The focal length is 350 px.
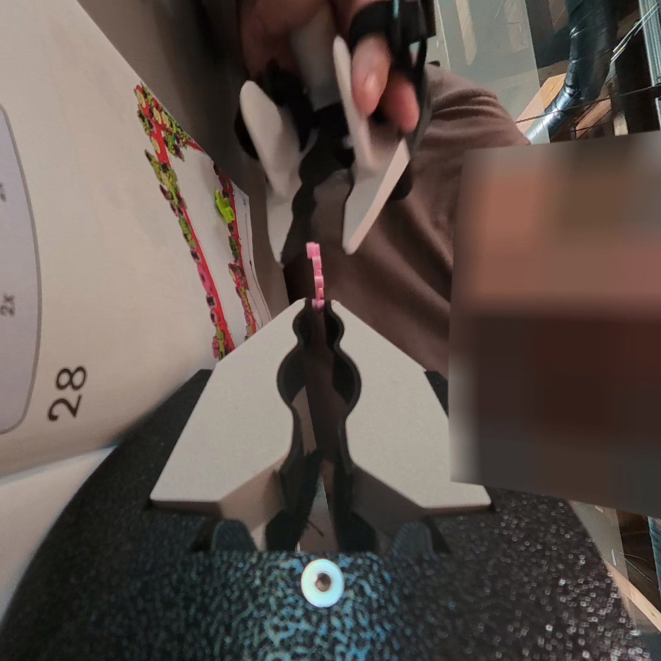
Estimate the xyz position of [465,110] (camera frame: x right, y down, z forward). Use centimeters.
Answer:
(13.1, -21.7, 35.9)

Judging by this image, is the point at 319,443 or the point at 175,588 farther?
the point at 319,443

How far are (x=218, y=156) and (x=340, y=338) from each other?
14.5 cm

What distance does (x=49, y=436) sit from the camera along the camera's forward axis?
61 mm

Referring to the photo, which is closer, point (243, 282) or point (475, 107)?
point (243, 282)

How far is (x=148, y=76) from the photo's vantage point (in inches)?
5.21

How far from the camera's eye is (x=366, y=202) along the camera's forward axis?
14.9 cm

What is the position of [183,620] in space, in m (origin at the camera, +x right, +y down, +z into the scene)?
(-0.019, 0.038, 0.044)

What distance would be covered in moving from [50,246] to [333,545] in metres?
0.297

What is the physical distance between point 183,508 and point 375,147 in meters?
0.153

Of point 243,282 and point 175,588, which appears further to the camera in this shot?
point 243,282

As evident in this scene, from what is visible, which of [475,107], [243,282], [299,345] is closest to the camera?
[299,345]

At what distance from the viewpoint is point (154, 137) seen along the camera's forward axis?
0.123 meters

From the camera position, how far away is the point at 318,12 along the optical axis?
6.65 inches

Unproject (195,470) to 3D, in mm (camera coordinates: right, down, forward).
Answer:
(-27, 28, 67)

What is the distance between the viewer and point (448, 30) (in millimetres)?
2671

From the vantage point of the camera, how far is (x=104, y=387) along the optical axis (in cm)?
7.3

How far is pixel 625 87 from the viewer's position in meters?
2.310

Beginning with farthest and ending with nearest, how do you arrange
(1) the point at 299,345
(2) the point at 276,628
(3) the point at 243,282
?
(3) the point at 243,282
(1) the point at 299,345
(2) the point at 276,628

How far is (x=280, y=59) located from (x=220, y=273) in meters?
0.127

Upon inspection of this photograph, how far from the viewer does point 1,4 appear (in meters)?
0.071

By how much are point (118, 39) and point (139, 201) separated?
0.206 ft
